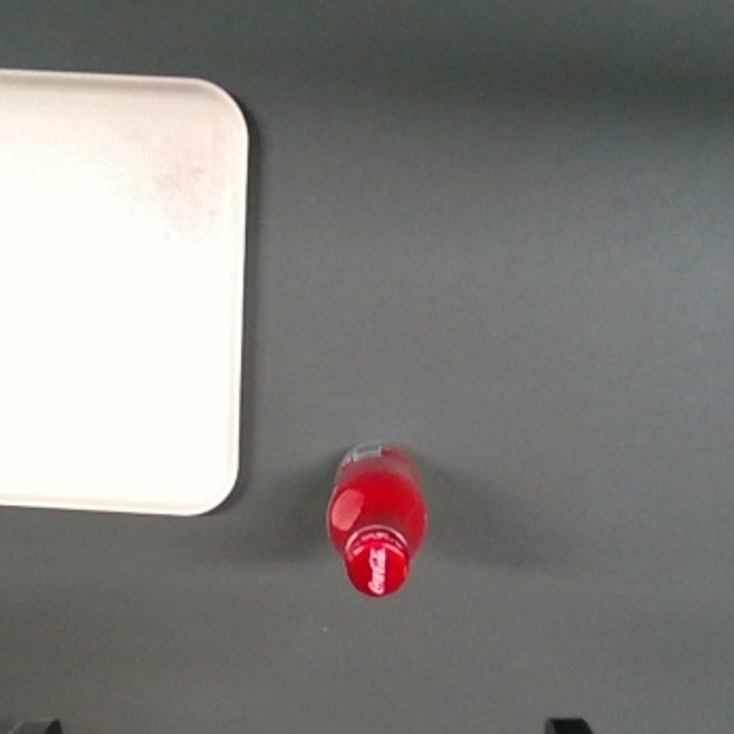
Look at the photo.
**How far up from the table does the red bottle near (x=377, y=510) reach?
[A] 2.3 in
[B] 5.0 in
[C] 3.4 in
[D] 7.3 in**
D

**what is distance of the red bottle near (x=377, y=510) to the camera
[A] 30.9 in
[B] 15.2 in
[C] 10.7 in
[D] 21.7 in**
B

